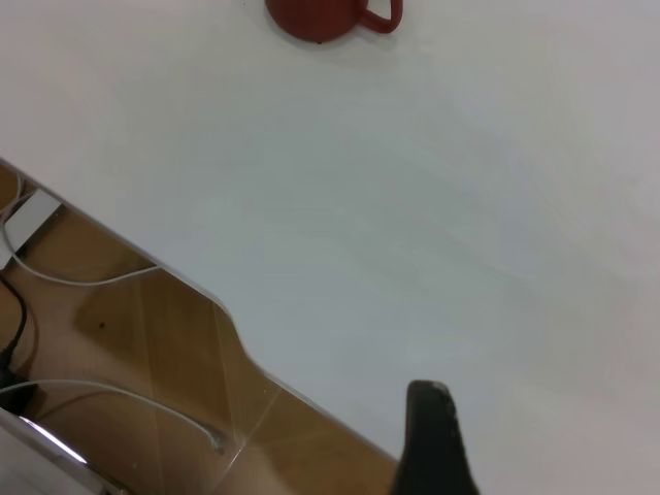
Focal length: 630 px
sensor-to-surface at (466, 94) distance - 550 mm.
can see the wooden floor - True.
